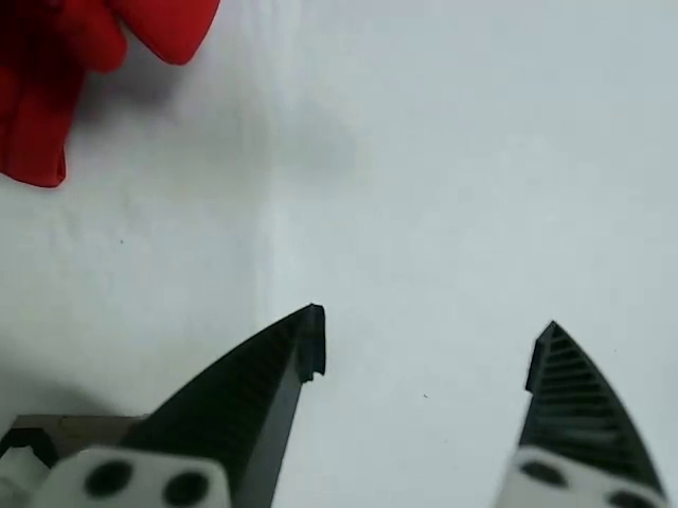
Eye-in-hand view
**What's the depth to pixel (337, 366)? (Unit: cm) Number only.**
21.9

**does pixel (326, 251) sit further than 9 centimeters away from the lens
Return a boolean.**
true

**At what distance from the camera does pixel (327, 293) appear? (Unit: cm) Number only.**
20.7

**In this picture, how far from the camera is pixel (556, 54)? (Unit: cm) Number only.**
18.2

